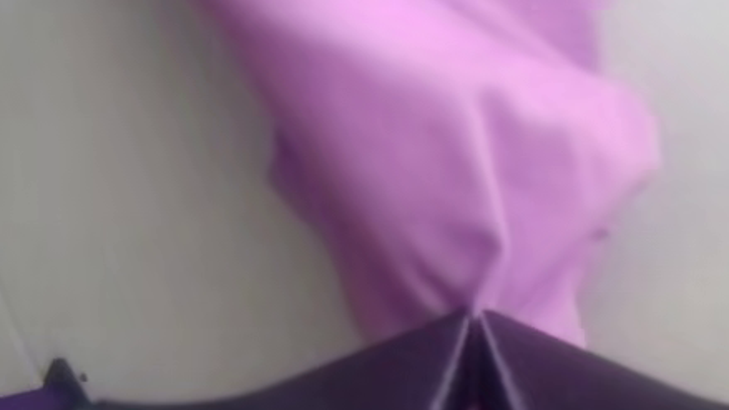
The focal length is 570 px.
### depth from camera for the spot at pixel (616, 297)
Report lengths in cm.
About 16.6 centimeters

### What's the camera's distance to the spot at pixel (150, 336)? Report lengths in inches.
About 10.5 inches

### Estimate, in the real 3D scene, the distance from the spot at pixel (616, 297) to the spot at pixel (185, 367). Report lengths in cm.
About 19.4 centimeters

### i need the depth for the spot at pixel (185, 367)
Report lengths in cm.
About 25.5 centimeters

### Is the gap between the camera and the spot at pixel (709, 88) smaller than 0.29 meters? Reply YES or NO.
YES

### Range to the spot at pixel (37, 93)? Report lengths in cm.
About 32.1 centimeters

